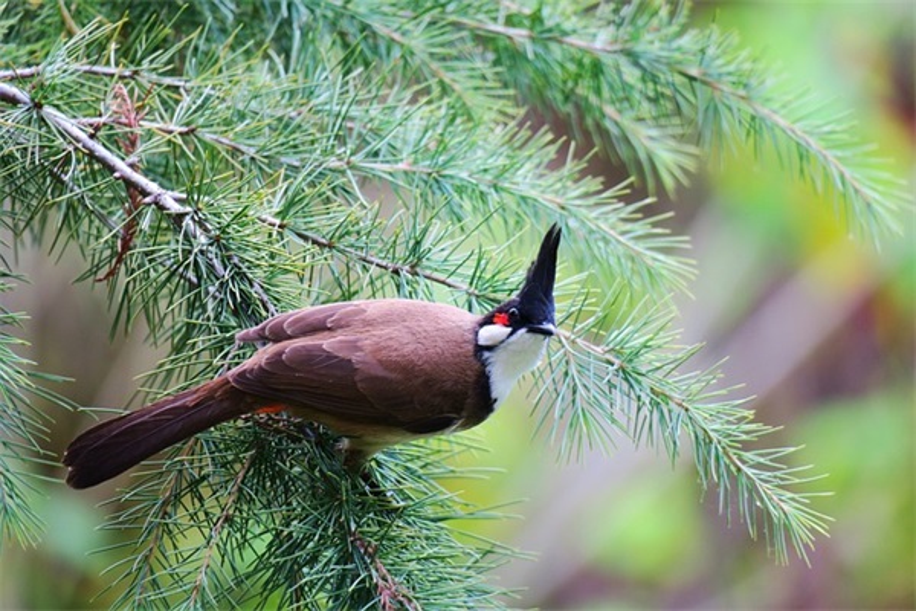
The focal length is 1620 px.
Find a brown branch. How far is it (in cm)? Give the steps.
Location: (374, 260)
Opposite edges: (258, 217), (496, 300)
Apparent span = sqrt((496 - 258)^2 + (300 - 217)^2) = 252 px
Physical span: about 9.5 cm
Depth = focal length * physical span / apparent span = 1620 * 9.5 / 252 = 61.1 cm
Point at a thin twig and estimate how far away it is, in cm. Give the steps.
Location: (220, 529)
Opposite edges: (188, 605), (251, 452)
Apparent span = sqrt((251 - 188)^2 + (605 - 452)^2) = 165 px
Physical span: about 5.6 cm
Depth = focal length * physical span / apparent span = 1620 * 5.6 / 165 = 55.0 cm
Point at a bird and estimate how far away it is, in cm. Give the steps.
Location: (351, 376)
Opposite edges: (67, 449), (553, 321)
Apparent span = sqrt((553 - 67)^2 + (449 - 321)^2) = 503 px
Physical span: about 18.9 cm
Depth = focal length * physical span / apparent span = 1620 * 18.9 / 503 = 60.9 cm
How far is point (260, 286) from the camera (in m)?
0.58
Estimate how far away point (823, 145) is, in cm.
73.2
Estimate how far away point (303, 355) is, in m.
0.60
